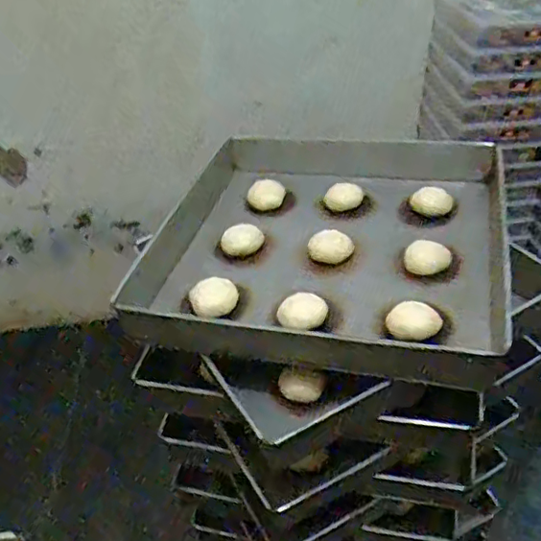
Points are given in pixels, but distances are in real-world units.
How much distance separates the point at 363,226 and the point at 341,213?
43 mm

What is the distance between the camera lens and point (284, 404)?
65.8 centimetres

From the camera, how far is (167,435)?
2.555ft

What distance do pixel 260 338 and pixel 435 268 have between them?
0.809ft

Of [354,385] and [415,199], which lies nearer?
[354,385]

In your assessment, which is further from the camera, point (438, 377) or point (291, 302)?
point (291, 302)

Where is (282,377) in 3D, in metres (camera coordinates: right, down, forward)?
(0.013, 0.118, 0.636)

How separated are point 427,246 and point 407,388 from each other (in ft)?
0.649

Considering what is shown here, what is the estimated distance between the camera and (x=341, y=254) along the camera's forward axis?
29.09 inches

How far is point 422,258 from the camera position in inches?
27.93

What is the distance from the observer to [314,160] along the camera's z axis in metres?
0.967

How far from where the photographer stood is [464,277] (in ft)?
2.313

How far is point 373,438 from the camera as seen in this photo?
66.4 cm

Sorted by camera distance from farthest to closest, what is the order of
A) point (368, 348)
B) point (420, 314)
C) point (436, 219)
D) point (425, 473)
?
point (436, 219)
point (425, 473)
point (420, 314)
point (368, 348)

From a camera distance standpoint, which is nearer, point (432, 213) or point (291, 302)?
point (291, 302)

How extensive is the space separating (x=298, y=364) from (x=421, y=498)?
10.64 inches

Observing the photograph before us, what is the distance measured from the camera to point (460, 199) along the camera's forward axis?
798 millimetres

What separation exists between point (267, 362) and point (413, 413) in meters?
0.167

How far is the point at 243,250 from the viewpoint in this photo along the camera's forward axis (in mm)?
771

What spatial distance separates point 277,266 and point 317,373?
0.187 metres

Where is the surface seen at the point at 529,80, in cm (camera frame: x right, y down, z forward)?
(20.3, -15.0, 45.2)

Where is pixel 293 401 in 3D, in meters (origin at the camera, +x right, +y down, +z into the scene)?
(0.026, 0.148, 0.651)

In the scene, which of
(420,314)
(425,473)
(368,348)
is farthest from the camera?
(425,473)
